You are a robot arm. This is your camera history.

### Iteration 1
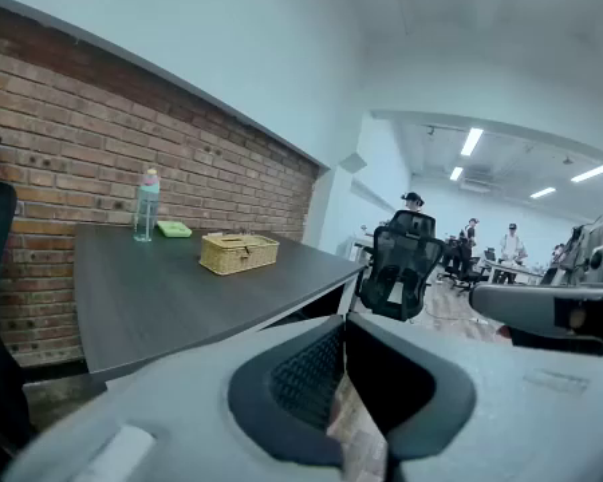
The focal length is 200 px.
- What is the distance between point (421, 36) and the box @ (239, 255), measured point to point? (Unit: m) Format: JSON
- {"answer_m": 2.74}

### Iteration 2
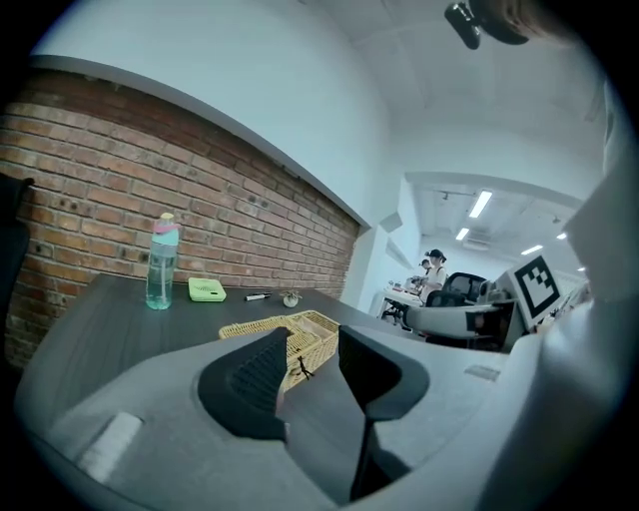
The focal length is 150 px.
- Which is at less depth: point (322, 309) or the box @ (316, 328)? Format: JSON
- {"answer": "box @ (316, 328)"}
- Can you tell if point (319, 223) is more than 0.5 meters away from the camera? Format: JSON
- {"answer": true}
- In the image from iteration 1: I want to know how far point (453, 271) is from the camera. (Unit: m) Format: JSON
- {"answer_m": 3.60}
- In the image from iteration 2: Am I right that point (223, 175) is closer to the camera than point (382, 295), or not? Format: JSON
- {"answer": true}
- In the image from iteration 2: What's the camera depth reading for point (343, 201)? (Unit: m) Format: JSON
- {"answer_m": 1.02}
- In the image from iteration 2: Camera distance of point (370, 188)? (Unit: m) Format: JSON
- {"answer_m": 1.31}
